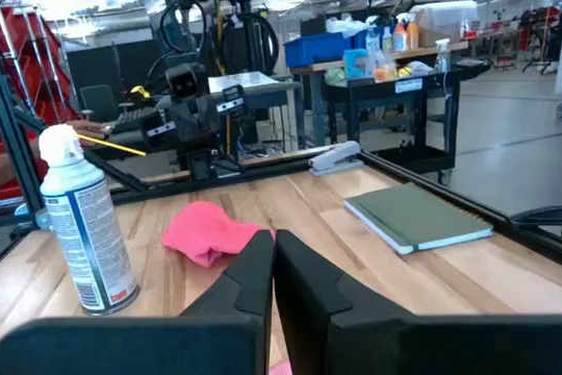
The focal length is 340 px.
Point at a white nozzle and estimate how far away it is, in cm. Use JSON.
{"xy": [60, 149], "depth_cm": 34.6}
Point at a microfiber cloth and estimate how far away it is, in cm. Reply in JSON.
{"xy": [204, 233], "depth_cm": 45.2}
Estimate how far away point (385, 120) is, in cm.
297.6
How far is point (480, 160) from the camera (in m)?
2.797
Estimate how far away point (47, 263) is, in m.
0.531
